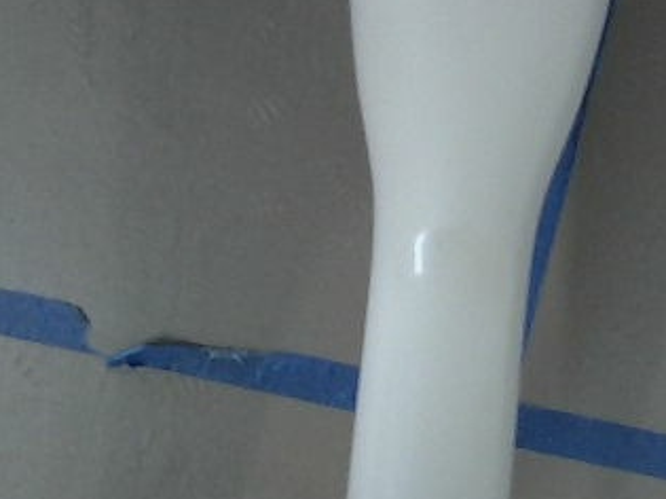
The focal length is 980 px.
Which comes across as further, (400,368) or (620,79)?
(620,79)

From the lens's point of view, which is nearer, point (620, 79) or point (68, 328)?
point (620, 79)

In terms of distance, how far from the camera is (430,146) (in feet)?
0.452

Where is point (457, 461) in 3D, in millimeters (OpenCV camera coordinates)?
(17, 29, 131)

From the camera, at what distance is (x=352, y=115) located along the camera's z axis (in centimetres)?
19.4

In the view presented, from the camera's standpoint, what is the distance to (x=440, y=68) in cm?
13.7

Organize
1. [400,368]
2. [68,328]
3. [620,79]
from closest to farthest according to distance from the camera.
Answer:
[400,368]
[620,79]
[68,328]

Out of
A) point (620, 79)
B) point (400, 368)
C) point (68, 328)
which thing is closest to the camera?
point (400, 368)

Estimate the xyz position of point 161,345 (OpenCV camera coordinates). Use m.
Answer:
(-0.035, 0.020, 0.205)

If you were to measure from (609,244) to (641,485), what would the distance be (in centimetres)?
5.2

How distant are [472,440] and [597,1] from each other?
63 mm

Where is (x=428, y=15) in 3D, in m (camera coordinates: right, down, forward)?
(0.013, -0.032, 0.137)

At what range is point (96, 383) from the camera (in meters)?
0.208

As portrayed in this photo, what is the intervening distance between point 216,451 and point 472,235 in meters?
0.095

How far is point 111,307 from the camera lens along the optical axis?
8.06 inches

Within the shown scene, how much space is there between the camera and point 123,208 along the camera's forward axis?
201 millimetres

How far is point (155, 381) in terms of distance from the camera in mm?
206

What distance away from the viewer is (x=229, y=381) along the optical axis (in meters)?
0.205

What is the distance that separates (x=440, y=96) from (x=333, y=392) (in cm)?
8.4

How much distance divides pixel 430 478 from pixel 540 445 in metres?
0.076

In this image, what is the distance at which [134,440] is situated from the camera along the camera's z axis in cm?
20.9

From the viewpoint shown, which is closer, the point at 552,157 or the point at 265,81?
the point at 552,157
